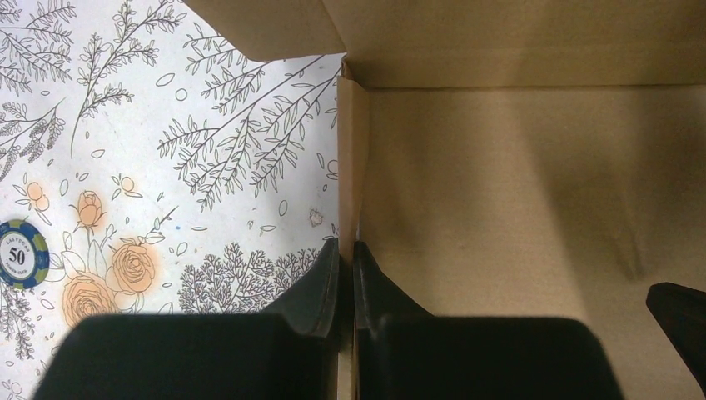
Q: Which one's closer to my fingers, the blue poker chip at x=22, y=243 or the box at x=523, y=104? Answer in JSON.
A: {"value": "box"}
